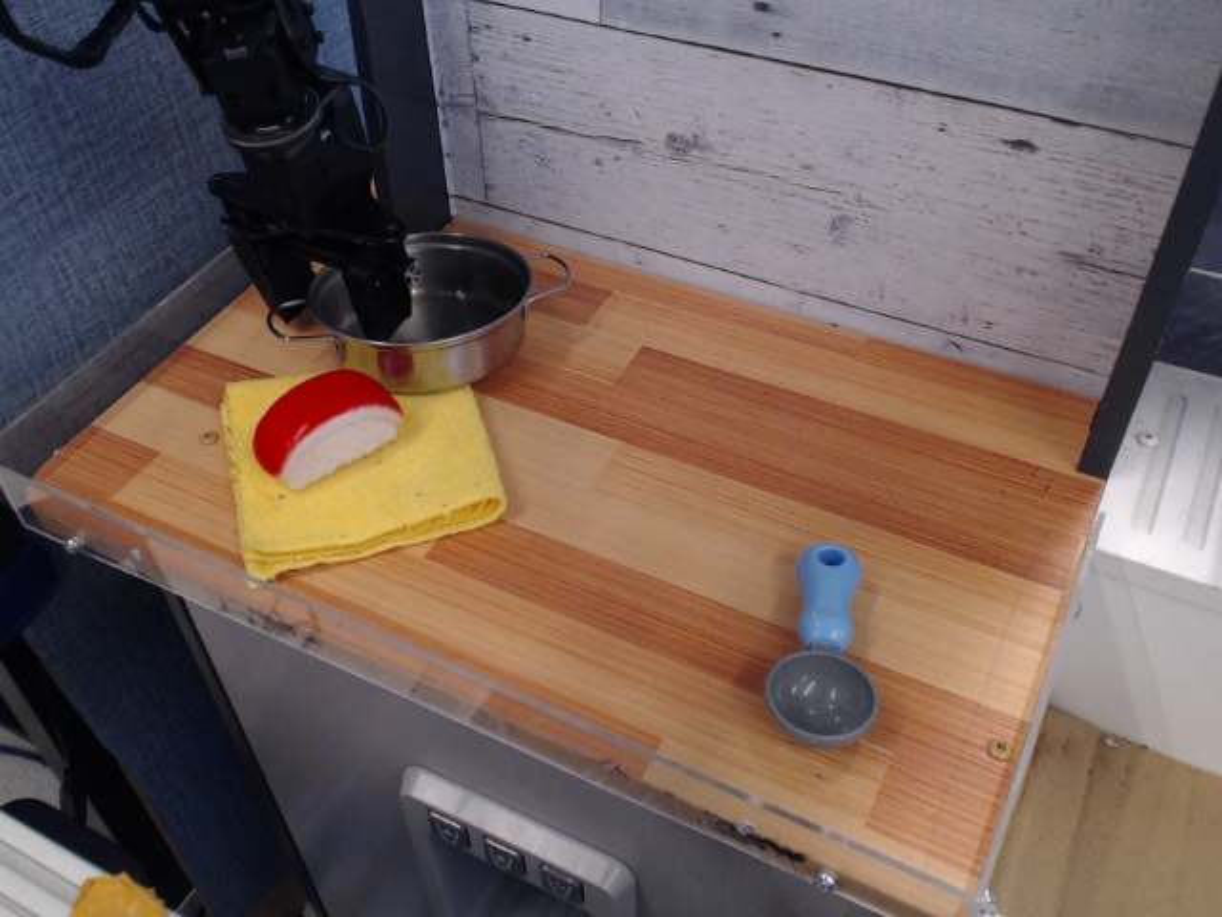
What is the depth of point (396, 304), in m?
0.523
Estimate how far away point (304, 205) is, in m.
0.473
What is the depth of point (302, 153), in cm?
46.0
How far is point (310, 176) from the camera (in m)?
0.469
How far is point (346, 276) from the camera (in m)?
0.488
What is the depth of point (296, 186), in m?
0.465
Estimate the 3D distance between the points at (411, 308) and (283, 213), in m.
0.072
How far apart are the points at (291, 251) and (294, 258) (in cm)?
2.6
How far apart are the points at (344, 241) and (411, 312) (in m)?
0.045
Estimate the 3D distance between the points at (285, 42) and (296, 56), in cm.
1.0
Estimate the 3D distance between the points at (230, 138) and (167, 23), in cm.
4.8
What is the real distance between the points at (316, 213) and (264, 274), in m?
0.059
